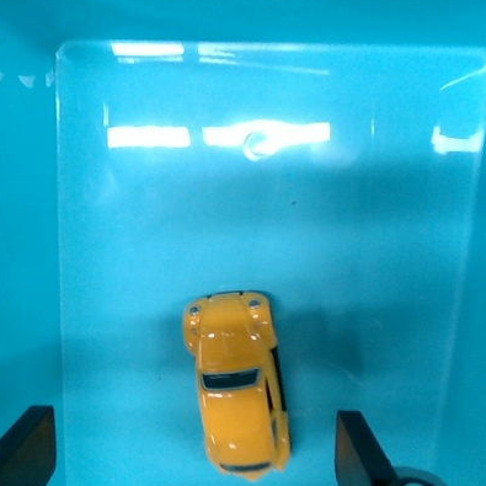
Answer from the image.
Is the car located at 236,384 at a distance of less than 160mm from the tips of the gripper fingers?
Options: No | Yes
Yes
